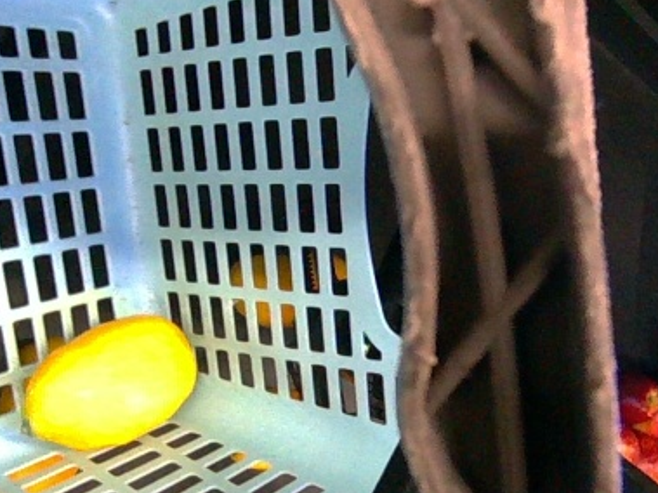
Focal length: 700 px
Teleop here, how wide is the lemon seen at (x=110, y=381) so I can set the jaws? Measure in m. 0.054
